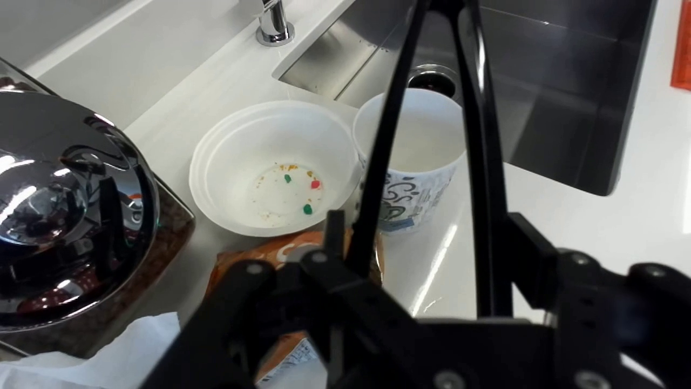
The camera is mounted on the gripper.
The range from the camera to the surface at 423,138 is 34 cm.
